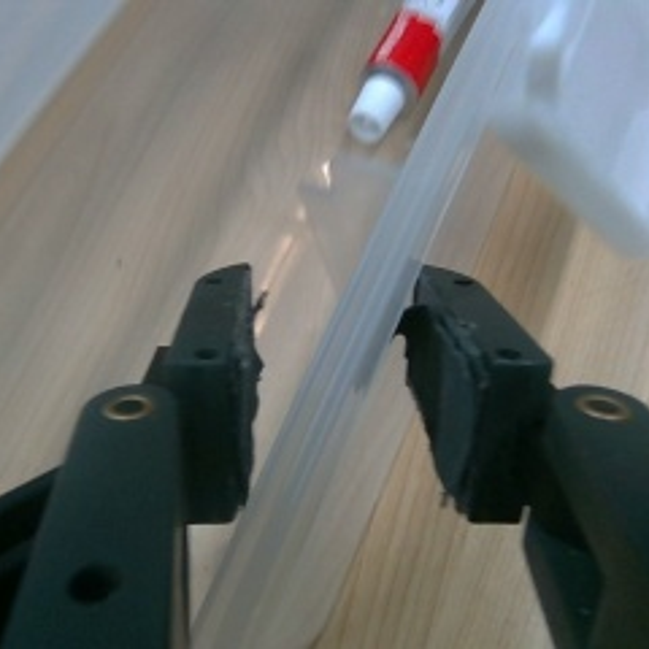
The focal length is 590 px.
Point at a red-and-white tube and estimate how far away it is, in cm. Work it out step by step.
Location: (401, 47)
Edges: (376, 47), (427, 76)
Span in pixels = sqrt((427 - 376)^2 + (76 - 47)^2) = 59 px
Real span: about 2.0 cm
Distance from the camera = focal length * real span / span in pixels = 590 * 2.0 / 59 = 20.0 cm
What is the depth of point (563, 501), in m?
0.069
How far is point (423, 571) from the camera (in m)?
0.149
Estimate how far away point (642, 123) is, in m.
0.120
